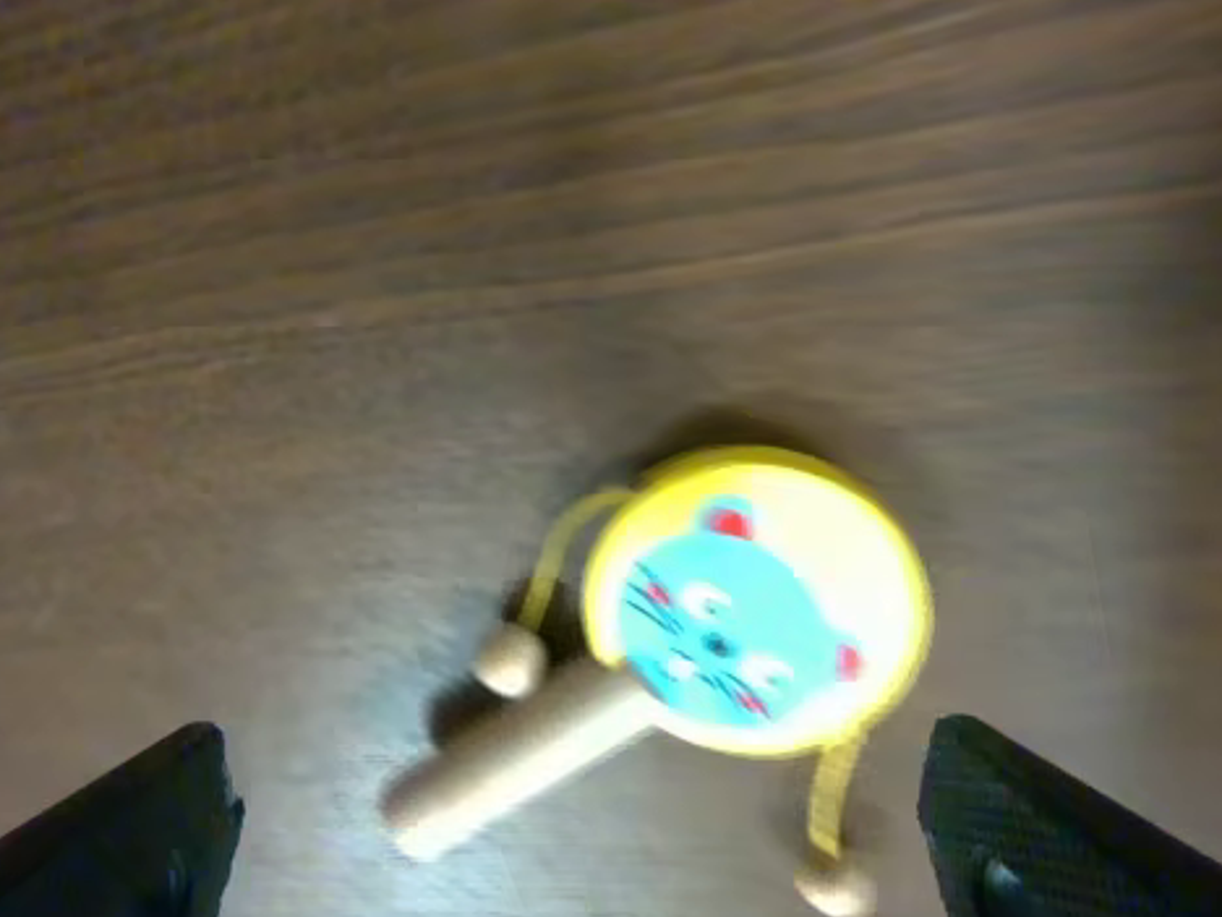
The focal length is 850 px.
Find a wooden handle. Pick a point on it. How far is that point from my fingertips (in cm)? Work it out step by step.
Where the fingertips would meet: pixel (578, 763), depth ≈ 9.5 cm
Wooden handle: pixel (560, 732), depth ≈ 14.0 cm
Forward = object depth - fingertip depth = 14.0 - 9.5 = 4.5 cm
Right of the fingertips ≈ -0.4 cm
Down from the fingertips ≈ 1.1 cm
Total distance = sqrt(forward^2 + right^2 + down^2) = sqrt(4.5^2 + (-0.4)^2 + 1.1^2) = 4.6 cm
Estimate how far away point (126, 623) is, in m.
0.174
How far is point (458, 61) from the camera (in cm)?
11.7
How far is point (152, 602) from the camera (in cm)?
17.0
